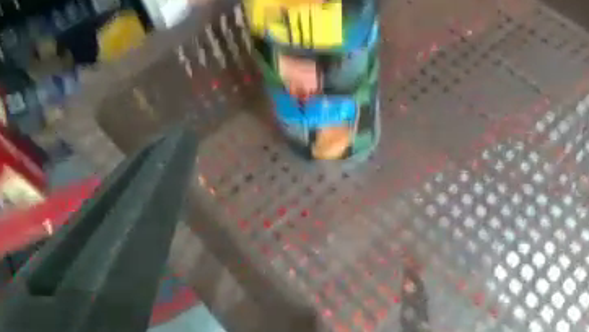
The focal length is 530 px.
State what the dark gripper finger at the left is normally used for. It is used for grasping and holding objects.
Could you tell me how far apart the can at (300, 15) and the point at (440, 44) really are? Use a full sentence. The segment joining the can at (300, 15) and the point at (440, 44) has a length of 0.187 m.
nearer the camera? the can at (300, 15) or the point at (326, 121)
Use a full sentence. The can at (300, 15) and the point at (326, 121) differ in depth, and the closer of them is the can at (300, 15).
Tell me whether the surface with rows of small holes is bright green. No, it's brownish-grey.
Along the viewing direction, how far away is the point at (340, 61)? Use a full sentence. From the lens, the point at (340, 61) is about 0.263 m away.
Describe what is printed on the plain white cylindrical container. The cylindrical container isn't plain white; it is multicoloured, with yellow, blue and green areas.
